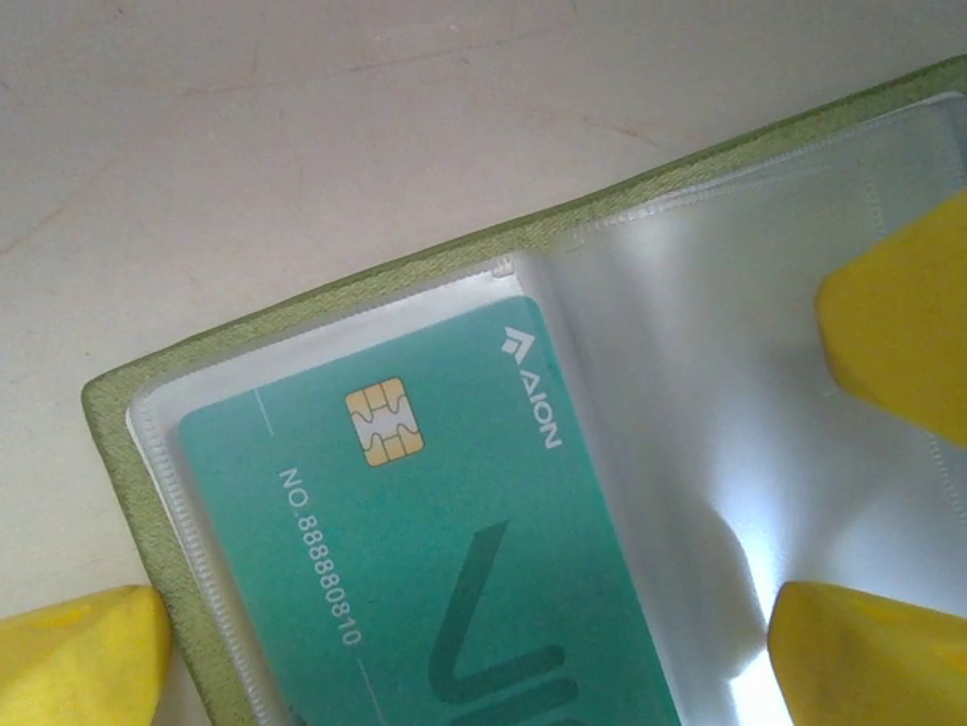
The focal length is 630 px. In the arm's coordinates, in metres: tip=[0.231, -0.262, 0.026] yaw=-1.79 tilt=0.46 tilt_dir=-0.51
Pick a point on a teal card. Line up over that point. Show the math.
Teal card: at (400, 494)
Going straight down, the gripper lands at: (465, 614)
Offset right in the image ≈ -0.009 m
Offset up in the image ≈ 0.018 m
Image right, in the arm's axes = (cos(yaw), sin(yaw)) = (cos(-1.79), sin(-1.79)) = (-0.217, -0.976)
Image up, in the arm's axes = (-sin(yaw), cos(yaw)) = (0.976, -0.217)
Move = offset right · image right + offset up · image up = -0.009 · (-0.217, -0.976) + 0.018 · (0.976, -0.217) = (0.020, 0.005) m
Target = tip + move = (0.231, -0.262) + (0.020, 0.005) = (0.251, -0.257) m
Length of the move = √(0.020² + 0.005²) = 0.021 m
Lined up before the move (within 0.02 m)? 0.021 ≥ 0.02, so no
